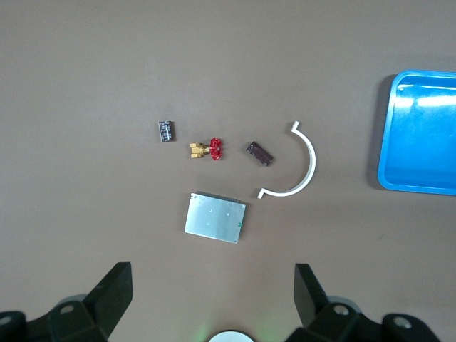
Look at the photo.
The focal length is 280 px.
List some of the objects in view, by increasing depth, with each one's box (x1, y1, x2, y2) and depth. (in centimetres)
1. blue plastic tray: [378, 71, 456, 195], 63.9 cm
2. white curved handle: [257, 121, 316, 199], 64.4 cm
3. brass valve: [190, 142, 210, 158], 64.7 cm
4. silver metal box: [185, 192, 247, 244], 65.6 cm

